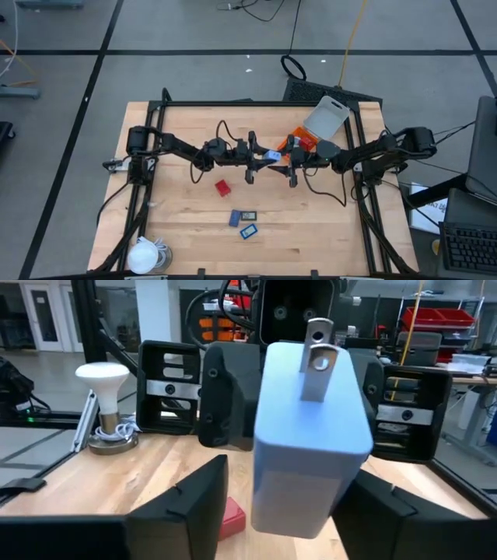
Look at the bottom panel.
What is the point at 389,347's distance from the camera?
2870mm

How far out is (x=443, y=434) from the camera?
9.198 ft

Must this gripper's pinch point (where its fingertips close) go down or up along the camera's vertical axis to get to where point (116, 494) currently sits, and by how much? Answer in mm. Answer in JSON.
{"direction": "down", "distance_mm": 96}

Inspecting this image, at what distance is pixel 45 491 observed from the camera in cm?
39.5

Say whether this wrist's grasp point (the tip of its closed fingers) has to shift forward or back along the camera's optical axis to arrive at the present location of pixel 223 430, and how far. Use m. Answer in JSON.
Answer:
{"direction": "forward", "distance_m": 0.035}

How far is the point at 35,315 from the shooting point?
16.352 feet

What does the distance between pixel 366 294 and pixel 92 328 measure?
5.144 meters

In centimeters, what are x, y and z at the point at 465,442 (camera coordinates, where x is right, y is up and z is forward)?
(221.9, -21.1, 256.7)

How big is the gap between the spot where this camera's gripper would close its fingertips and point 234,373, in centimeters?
4.8

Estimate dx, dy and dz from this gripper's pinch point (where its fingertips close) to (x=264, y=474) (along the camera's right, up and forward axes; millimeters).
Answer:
(-7, 4, -40)

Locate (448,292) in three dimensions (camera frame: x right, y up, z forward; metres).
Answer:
(3.506, 2.273, 4.392)

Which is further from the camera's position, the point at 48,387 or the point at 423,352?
the point at 48,387

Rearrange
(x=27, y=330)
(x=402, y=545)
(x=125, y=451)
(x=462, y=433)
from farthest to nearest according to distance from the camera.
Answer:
(x=27, y=330) → (x=462, y=433) → (x=125, y=451) → (x=402, y=545)

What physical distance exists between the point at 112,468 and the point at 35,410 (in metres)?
0.373

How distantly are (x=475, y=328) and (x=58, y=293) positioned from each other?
7704 mm

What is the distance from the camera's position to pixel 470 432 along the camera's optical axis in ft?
8.396

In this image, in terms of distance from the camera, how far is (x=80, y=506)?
0.366 metres

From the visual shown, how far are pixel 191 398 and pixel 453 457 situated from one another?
3.000 m

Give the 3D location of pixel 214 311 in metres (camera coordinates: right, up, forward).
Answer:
(-0.337, 1.055, 2.400)

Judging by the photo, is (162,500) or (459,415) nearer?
(162,500)

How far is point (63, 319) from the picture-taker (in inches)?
200.06

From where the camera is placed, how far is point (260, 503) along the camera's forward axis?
3.15 inches

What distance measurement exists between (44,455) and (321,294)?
2.717 m

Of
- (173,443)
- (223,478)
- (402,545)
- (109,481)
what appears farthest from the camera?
(173,443)

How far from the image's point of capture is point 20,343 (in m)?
5.033

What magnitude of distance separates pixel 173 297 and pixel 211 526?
17.848 ft

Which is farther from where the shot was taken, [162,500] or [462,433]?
[462,433]
